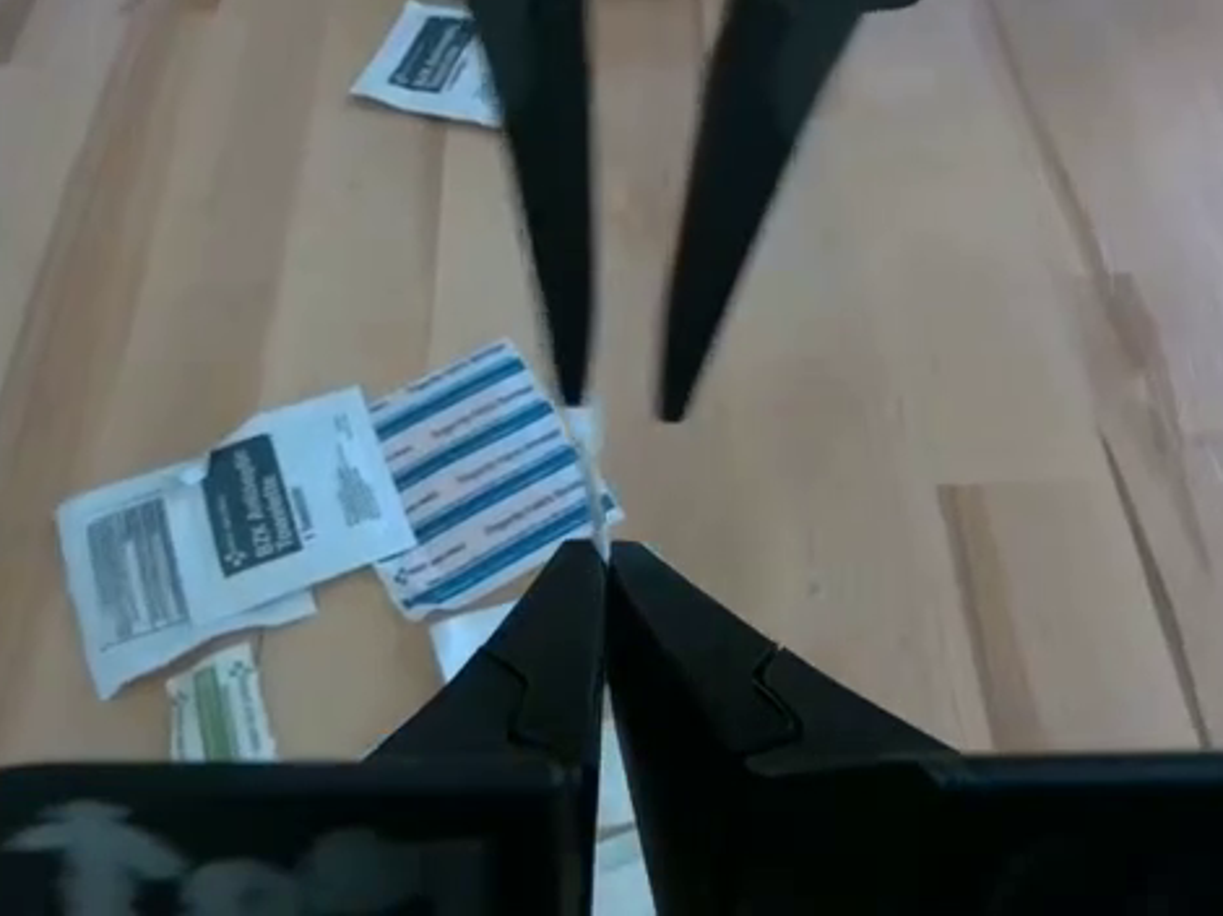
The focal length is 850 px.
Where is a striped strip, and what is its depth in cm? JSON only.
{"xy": [519, 420], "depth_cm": 22.4}
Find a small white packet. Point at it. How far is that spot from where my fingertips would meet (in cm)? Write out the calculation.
Where the fingertips would meet: at (623, 588), depth ≈ 10.9 cm
Small white packet: at (222, 732), depth ≈ 19.0 cm
Forward = object depth − fingertip depth = 19.0 − 10.9 = 8.1 cm
Right of the fingertips ≈ -8.2 cm
Down from the fingertips ≈ 4.6 cm
Total distance = √(forward² + right² + down²) = √(8.1² + (-8.2)² + 4.6²) = 12.4 cm
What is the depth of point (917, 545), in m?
0.203
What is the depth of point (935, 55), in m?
0.278
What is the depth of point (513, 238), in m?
0.253
